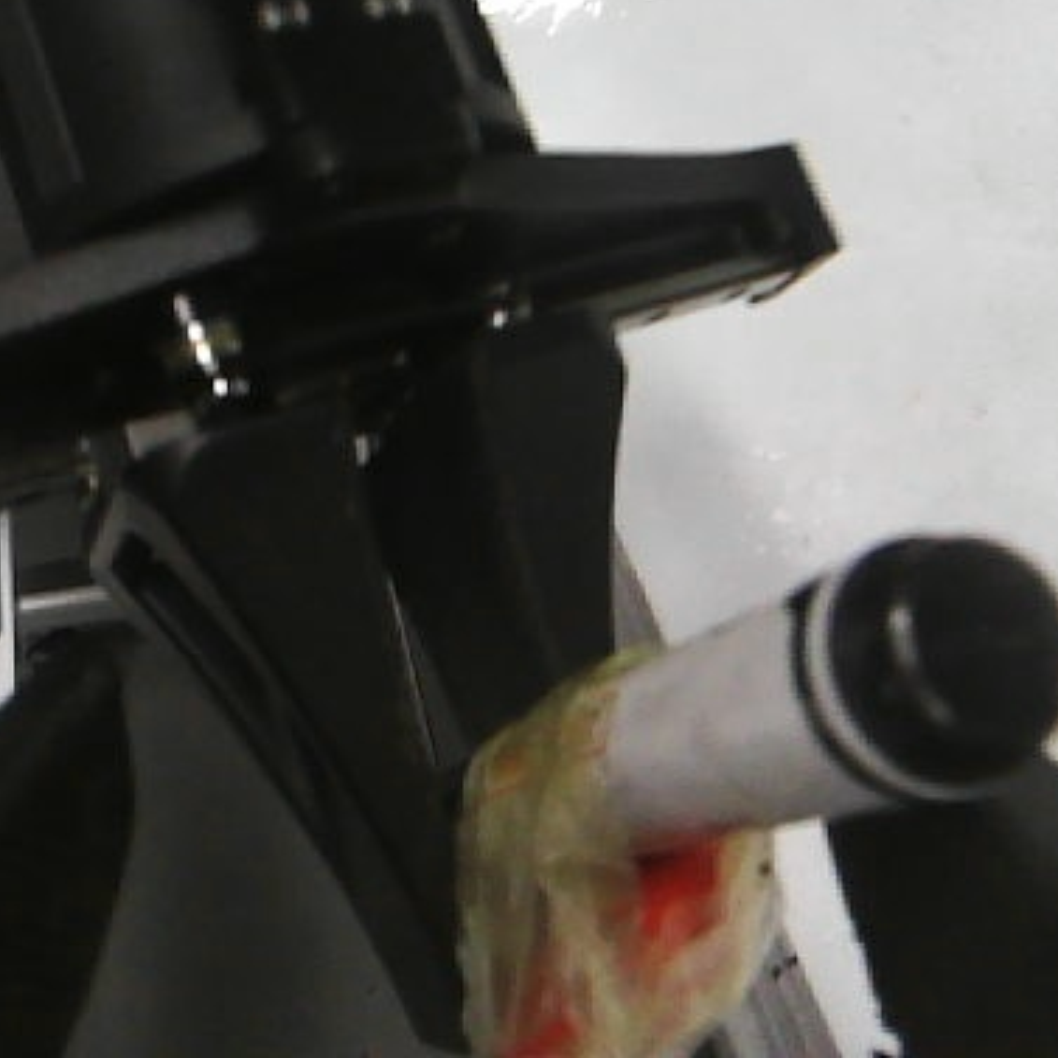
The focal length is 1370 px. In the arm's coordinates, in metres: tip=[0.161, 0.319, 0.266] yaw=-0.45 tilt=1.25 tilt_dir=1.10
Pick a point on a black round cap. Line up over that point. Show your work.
Black round cap: at (949, 638)
Where the gripper would land: (473, 876)
Error right in the image ≈ 0.023 m
Error up in the image ≈ -0.021 m (as if seen from straight overhead; perspective puts the point's pixel above the landing spot)
Image right, in the arm's axes = (cos(yaw), sin(yaw)) = (cos(-0.45), sin(-0.45)) = (0.900, -0.435)
Image up, in the arm's axes = (-sin(yaw), cos(yaw)) = (0.435, 0.900)
Move = error right × image right + error up × image up = 0.023 × (0.900, -0.435) + (-0.021) × (0.435, 0.900) = (0.012, -0.029) m
Target = tip + move = (0.161, 0.319) + (0.012, -0.029) = (0.173, 0.290) m
Length of the move = √(0.012² + (-0.029)²) = 0.031 m
Lined up to begin with (within 0.02 m)? 0.031 ≥ 0.02, so no
